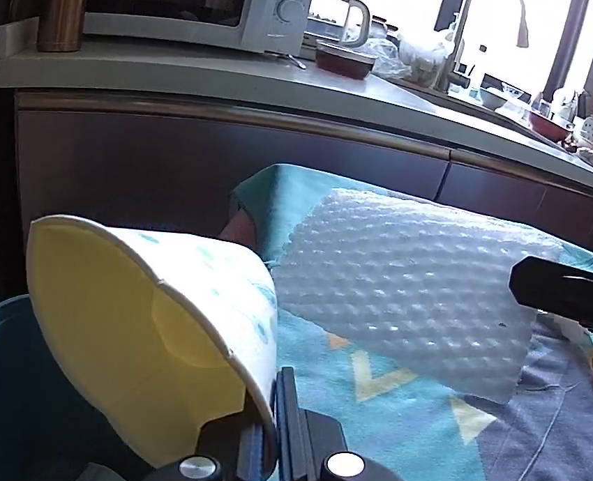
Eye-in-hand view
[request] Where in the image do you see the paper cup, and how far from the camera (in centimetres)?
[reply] x=152, y=337, 12.9 cm
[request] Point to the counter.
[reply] x=194, y=71
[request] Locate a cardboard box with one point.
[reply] This image doesn't seem to have a cardboard box in it.
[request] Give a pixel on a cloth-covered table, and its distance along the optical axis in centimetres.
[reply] x=563, y=448, 22.4 cm
